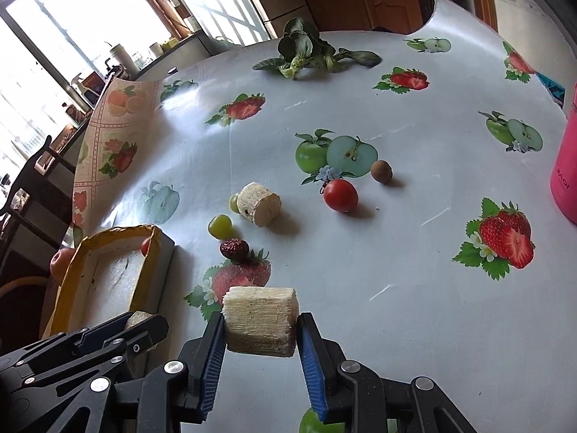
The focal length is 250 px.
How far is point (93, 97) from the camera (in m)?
0.972
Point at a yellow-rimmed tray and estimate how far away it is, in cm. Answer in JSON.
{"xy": [154, 254], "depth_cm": 26.3}
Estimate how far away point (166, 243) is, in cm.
28.2
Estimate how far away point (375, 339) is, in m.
0.161
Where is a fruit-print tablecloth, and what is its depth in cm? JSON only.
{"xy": [397, 258], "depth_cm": 18.3}
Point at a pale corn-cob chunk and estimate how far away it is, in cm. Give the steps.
Location: (260, 320)
Edge pixels: (225, 320), (296, 322)
Size in pixels = sqrt((296 - 225)^2 + (322 - 320)^2) = 71 px
Actual size ≈ 3.4 cm
Distance = focal length * actual size / size in pixels = 250 * 3.4 / 71 = 12.0 cm
